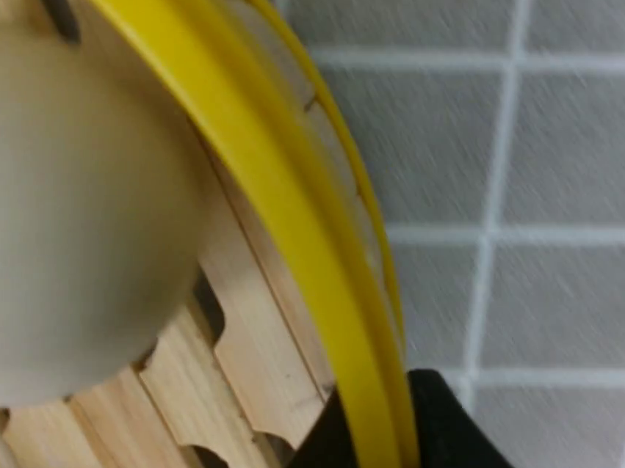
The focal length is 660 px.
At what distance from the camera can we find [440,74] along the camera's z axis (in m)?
0.14

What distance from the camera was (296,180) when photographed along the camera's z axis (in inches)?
2.60

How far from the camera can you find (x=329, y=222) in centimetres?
6.8

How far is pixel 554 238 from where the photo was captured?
15.1 cm

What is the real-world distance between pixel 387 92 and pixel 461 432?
7.4cm

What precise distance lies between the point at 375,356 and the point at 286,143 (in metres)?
0.03

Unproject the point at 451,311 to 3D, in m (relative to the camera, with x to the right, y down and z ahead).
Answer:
(0.034, 0.019, 0.159)

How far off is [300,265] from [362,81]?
0.256ft

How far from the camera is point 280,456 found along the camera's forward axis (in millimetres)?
152

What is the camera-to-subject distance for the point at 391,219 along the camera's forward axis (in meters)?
0.15

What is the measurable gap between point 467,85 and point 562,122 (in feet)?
0.07

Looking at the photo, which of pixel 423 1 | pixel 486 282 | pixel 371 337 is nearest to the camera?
pixel 371 337

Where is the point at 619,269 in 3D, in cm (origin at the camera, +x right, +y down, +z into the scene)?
(7.3, 0.8, 15.4)

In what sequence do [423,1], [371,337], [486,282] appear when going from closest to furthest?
[371,337], [423,1], [486,282]

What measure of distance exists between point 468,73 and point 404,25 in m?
0.02

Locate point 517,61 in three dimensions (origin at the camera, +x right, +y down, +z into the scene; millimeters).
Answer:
(42, -35, 135)

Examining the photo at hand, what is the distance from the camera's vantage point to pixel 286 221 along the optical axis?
67 millimetres

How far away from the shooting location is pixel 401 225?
0.492 feet

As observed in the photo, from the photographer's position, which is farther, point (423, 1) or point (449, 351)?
point (449, 351)

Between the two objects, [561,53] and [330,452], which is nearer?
[330,452]

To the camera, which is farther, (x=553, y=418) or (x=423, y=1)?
(x=553, y=418)

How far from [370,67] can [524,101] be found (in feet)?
0.11

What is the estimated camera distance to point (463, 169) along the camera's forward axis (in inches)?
5.69
